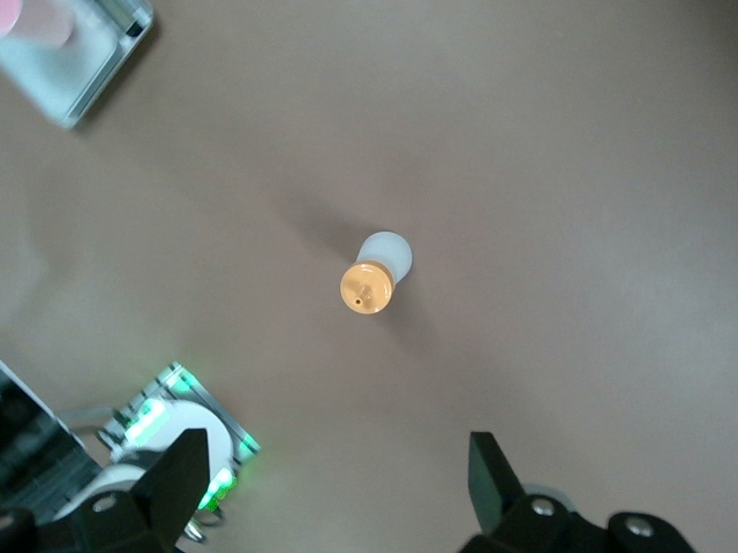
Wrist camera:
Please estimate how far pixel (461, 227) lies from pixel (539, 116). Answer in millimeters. 159
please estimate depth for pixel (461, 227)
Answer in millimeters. 577
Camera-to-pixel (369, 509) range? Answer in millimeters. 713
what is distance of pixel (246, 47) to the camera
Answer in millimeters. 563
